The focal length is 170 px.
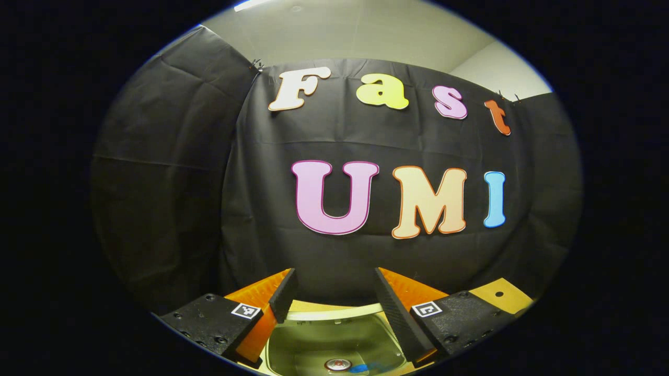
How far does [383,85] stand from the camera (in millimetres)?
574

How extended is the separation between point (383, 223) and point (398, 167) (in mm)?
234

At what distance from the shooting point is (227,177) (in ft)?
2.001

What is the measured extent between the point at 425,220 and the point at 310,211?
1.415 feet

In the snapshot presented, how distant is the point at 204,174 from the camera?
475 millimetres

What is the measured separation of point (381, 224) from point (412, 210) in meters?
0.129

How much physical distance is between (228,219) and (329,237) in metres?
0.458

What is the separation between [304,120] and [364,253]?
62.7 centimetres

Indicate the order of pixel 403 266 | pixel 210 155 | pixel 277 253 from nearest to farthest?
pixel 210 155 → pixel 403 266 → pixel 277 253

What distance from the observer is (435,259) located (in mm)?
534

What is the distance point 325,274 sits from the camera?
59.5 centimetres

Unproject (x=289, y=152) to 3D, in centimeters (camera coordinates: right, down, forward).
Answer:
(-17.2, -16.0, 60.0)

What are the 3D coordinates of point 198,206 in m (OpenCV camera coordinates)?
(-0.497, 0.070, 0.449)

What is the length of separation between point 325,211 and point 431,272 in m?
0.549

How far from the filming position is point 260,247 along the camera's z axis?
64.9 cm

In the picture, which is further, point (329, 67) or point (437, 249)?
point (329, 67)

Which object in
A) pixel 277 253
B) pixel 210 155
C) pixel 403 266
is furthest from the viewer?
pixel 277 253

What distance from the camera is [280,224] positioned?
2.021 feet

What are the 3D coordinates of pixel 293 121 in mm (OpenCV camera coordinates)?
(-162, -309, 597)

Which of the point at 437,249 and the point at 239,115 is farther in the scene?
the point at 239,115

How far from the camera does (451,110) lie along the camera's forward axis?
52.7 centimetres

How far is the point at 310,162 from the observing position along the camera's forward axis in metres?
0.587
